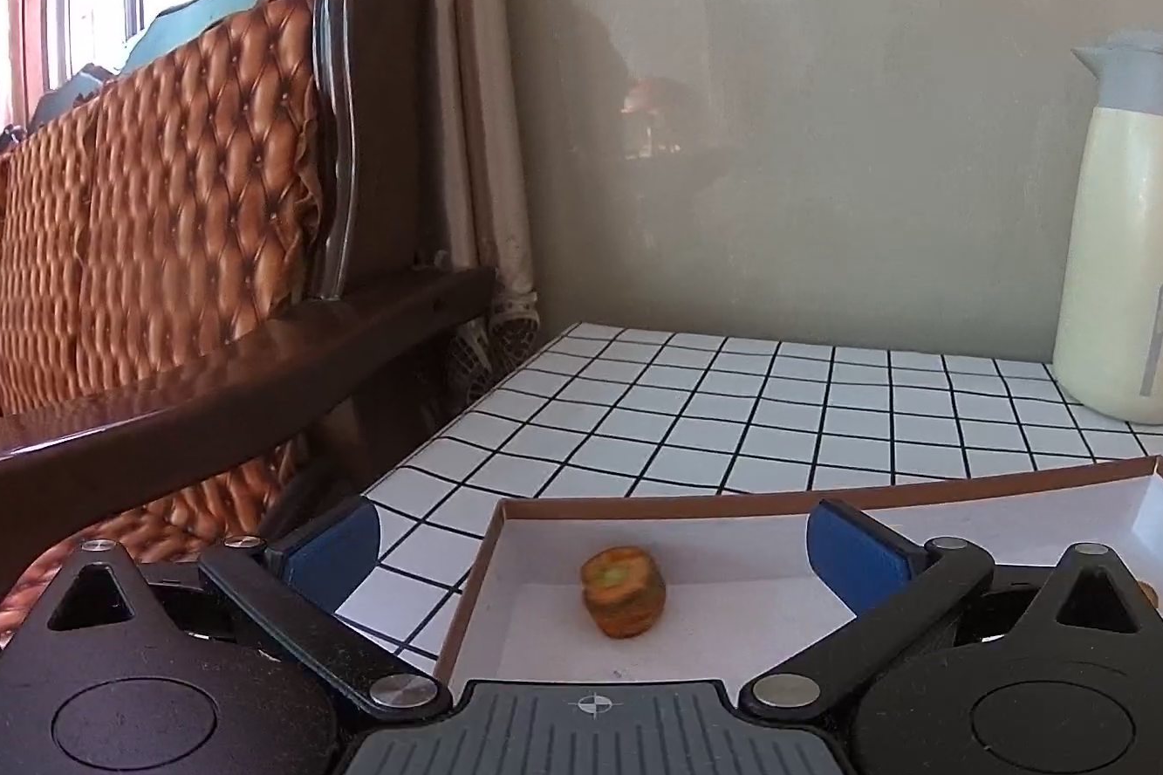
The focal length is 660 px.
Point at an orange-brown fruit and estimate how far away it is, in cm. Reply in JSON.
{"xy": [623, 592], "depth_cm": 24.7}
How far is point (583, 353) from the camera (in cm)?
56.6
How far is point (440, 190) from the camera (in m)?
0.615
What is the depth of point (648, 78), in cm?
57.0
